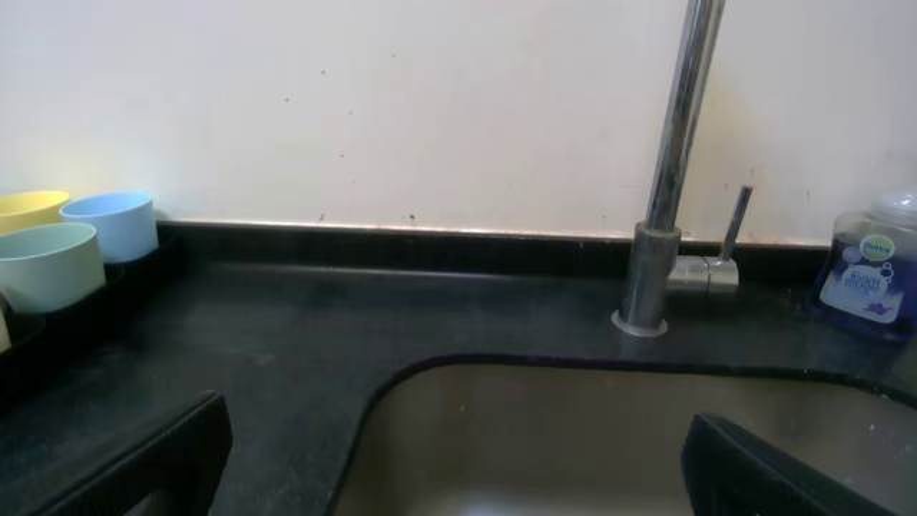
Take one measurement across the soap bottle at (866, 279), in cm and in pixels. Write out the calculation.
Physical span ≈ 11.5 cm
Endpoints: (866, 208), (866, 333)
Span in pixels = 333 − 208 = 125 px
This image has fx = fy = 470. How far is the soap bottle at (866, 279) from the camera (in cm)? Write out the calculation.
Depth = focal length × physical span / span in pixels = 470 × 11.5 / 125 = 43.2 cm
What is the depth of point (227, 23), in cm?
44.4
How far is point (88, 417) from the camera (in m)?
0.33
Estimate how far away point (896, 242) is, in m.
0.40
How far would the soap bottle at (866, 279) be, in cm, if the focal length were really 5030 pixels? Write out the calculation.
Depth = focal length × physical span / span in pixels = 5030 × 11.5 / 125 = 462.8 cm
